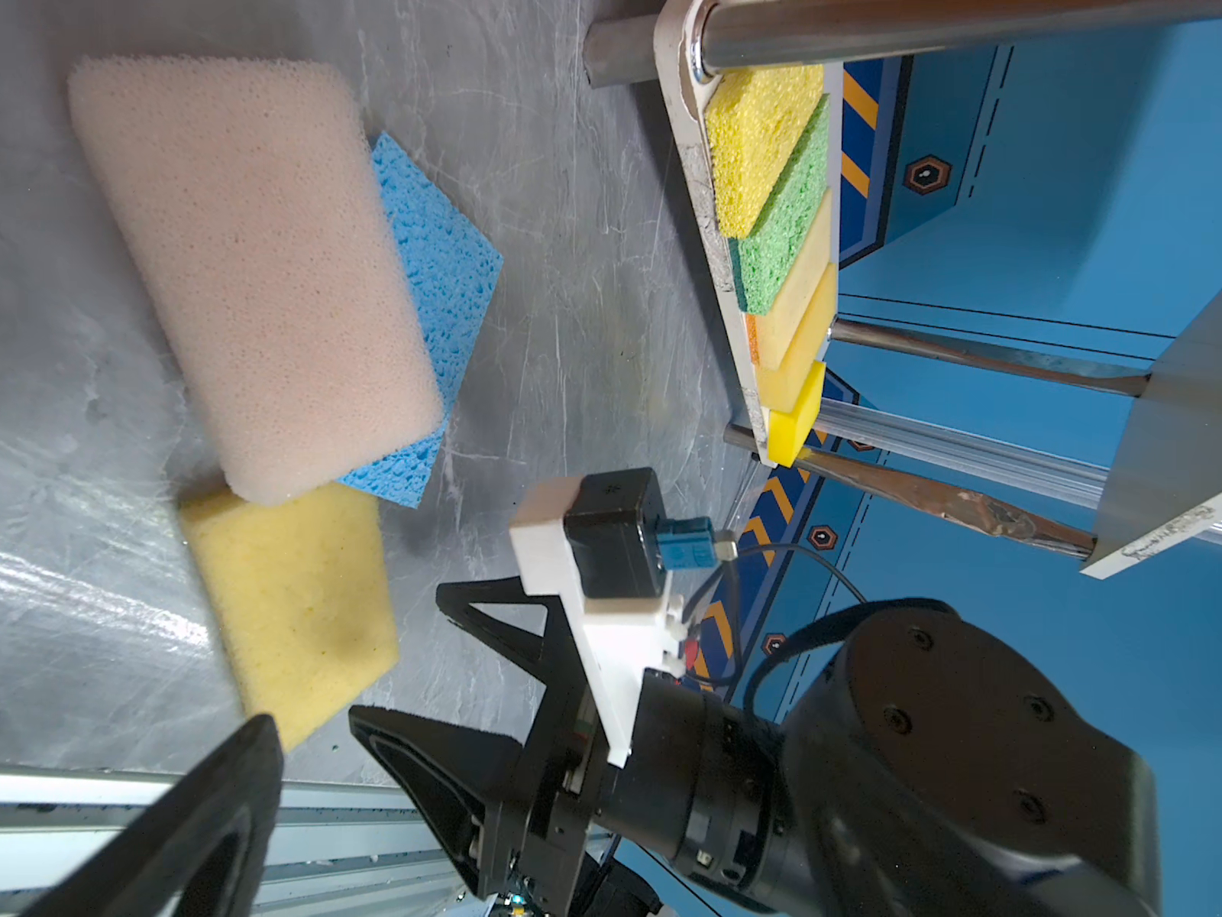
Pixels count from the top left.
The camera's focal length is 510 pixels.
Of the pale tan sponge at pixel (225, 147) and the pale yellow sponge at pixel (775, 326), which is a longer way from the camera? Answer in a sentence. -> Between the pale yellow sponge at pixel (775, 326) and the pale tan sponge at pixel (225, 147), the one that lies farther from the camera is the pale yellow sponge.
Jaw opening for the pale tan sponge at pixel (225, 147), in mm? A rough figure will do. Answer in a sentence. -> To fit around the pale tan sponge at pixel (225, 147), the fingers should spread 70 millimetres.
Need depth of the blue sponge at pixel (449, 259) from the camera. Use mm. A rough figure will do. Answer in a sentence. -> The camera sees the blue sponge at pixel (449, 259) at a depth of 222 millimetres.
